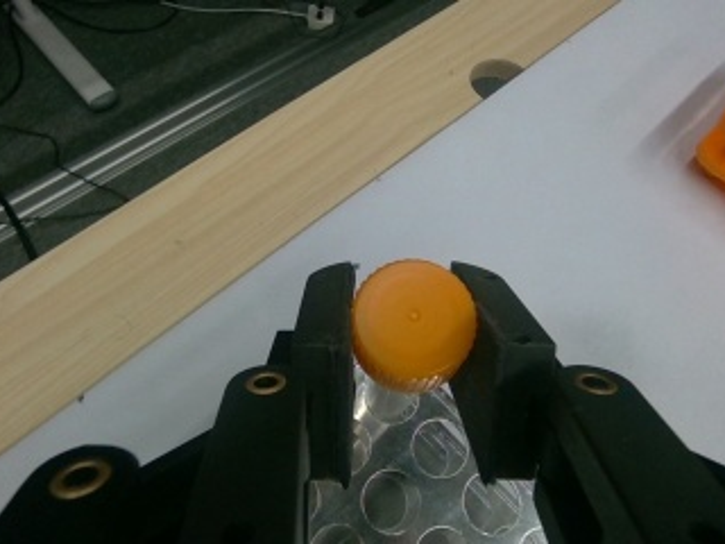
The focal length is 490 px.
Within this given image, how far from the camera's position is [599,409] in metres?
0.065

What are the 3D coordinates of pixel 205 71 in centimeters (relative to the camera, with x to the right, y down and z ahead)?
(-39.6, -50.5, 122.9)

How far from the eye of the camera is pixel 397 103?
35.9 cm

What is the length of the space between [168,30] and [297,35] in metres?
0.338

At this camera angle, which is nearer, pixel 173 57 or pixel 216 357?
pixel 216 357

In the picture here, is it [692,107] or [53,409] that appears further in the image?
[692,107]

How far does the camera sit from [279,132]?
34.0 centimetres

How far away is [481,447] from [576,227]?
0.249 meters

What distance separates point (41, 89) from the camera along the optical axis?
1162mm

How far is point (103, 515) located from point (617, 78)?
406mm

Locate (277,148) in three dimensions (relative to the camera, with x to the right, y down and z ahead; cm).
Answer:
(-5.8, -8.4, 33.3)

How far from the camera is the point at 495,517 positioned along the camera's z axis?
158 mm

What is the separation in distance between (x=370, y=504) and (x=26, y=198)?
1165mm

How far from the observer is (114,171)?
3.553 feet

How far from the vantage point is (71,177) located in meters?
1.069

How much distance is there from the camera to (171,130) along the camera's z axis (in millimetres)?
1142

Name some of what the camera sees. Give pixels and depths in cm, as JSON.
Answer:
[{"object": "orange-capped tube", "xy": [413, 325], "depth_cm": 8.3}, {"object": "metal rack", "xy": [415, 477], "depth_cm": 16.2}, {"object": "wooden strip", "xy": [134, 259], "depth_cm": 29.0}]

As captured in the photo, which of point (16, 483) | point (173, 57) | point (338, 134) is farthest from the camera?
point (173, 57)
